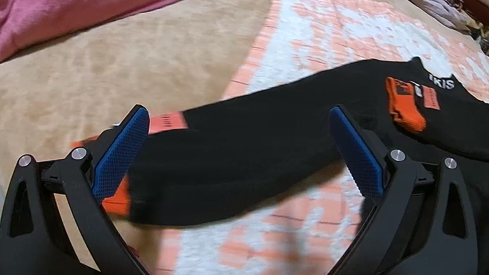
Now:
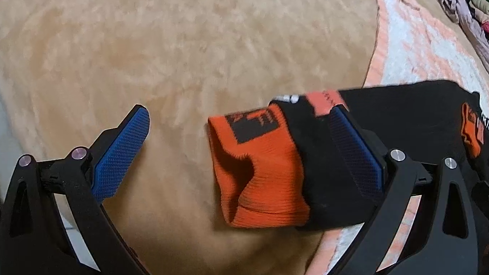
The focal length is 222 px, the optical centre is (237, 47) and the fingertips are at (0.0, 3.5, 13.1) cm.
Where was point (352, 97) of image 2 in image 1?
[197, 115]
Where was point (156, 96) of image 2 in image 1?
[54, 135]
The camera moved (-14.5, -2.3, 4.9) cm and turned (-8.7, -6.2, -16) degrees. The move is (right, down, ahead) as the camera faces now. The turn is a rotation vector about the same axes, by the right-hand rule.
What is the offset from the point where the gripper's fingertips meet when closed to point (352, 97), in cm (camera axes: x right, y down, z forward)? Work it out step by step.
In image 1: (197, 115)
Lens distortion: too large to triangulate
Estimated depth ≈ 19.3 cm
Right of the camera ≈ 11.4 cm
Down from the camera ≈ 5.0 cm
Offset = (right, down, depth) - fingertips = (11.4, 5.0, 19.3) - (0.0, 3.5, 13.1) = (11.4, 1.5, 6.2) cm
Would the fingertips close on that exact spot? no
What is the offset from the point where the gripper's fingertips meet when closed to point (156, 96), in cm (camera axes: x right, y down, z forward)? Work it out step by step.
In image 1: (54, 135)
Lens distortion: too large to triangulate
Estimated depth ≈ 15.6 cm
Right of the camera ≈ -6.1 cm
Down from the camera ≈ 3.7 cm
Offset = (right, down, depth) - fingertips = (-6.1, 3.7, 15.6) - (0.0, 3.5, 13.1) = (-6.1, 0.2, 2.5) cm
Would the fingertips close on that exact spot? no
